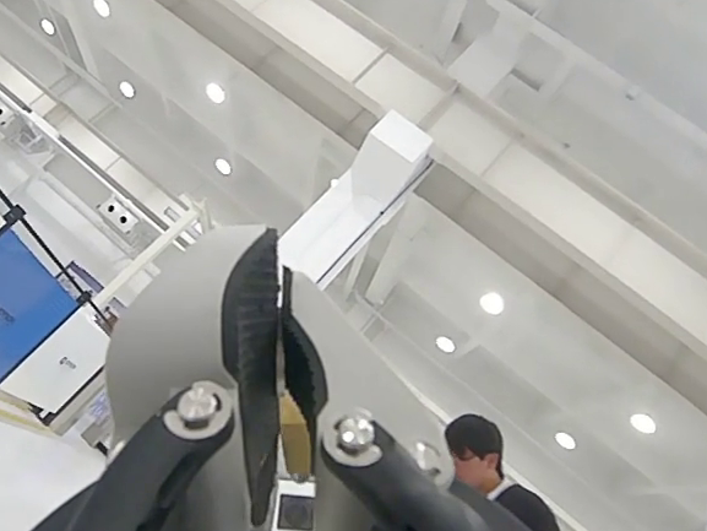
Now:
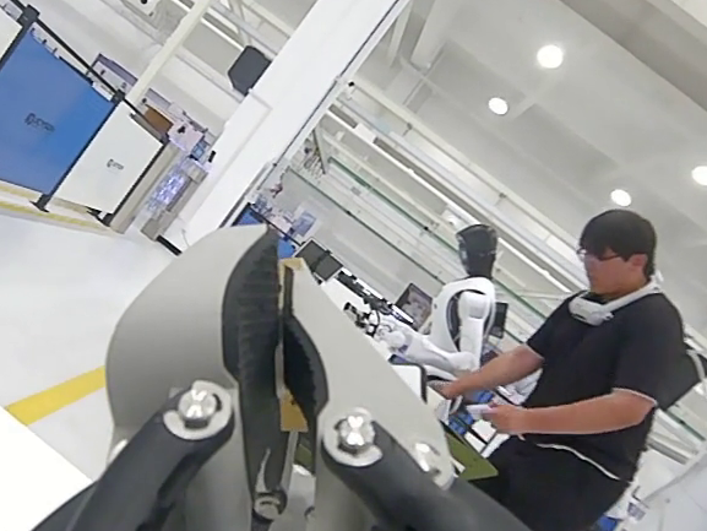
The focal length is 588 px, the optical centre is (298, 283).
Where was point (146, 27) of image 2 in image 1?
[121, 243]
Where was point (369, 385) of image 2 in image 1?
moved
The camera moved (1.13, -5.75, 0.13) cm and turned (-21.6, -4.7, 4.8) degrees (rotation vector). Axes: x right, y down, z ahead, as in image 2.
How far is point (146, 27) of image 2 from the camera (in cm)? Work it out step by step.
Match in image 1: (121, 243)
Lens distortion: small
Without the rotation = (121, 243) rotated by (21.6, 4.7, -4.8) degrees = (146, 22)
Disparity in y = 22 - 27 = -5 px, too small to triangulate
Estimated depth ~ 736.1 cm
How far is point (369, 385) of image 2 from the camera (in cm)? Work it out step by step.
Match in image 1: it moved, so can't triangulate
Estimated depth ~ 12.3 cm
